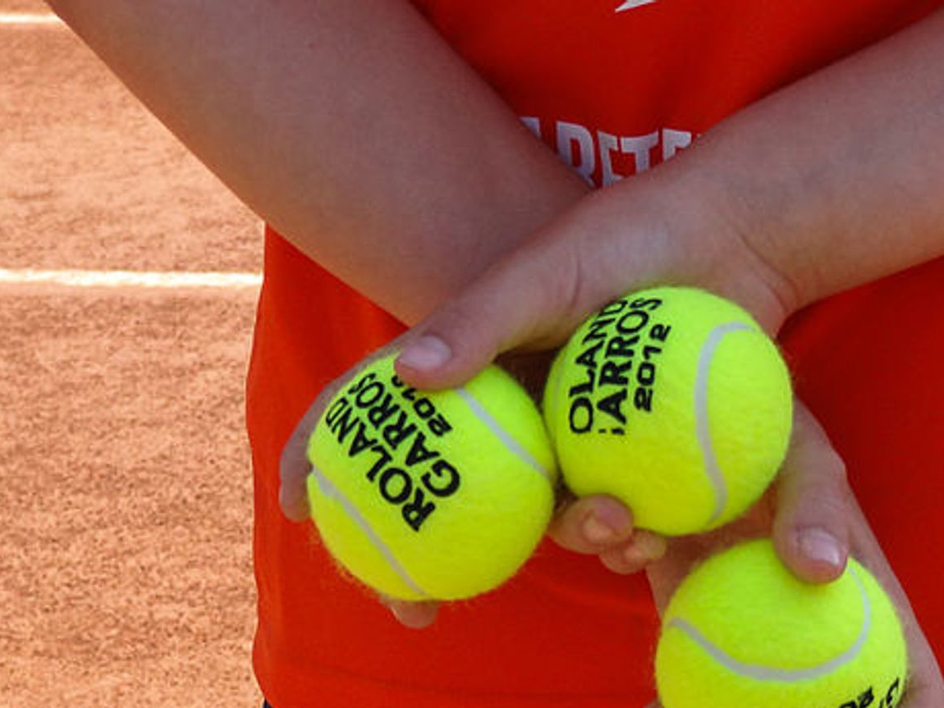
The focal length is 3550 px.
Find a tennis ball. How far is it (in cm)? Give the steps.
Position in the image: (777, 666)
Opposite edges: (659, 640), (899, 689)
Size in the image = sqrt((899 - 659)^2 + (689 - 640)^2) = 245 px
Real size ≈ 6.7 cm
Distance from the camera = focal length * real size / size in the image = 3550 * 6.7 / 245 = 97.1 cm
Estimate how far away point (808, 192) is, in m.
0.948
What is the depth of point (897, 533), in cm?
101.2
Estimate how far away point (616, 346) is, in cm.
94.6
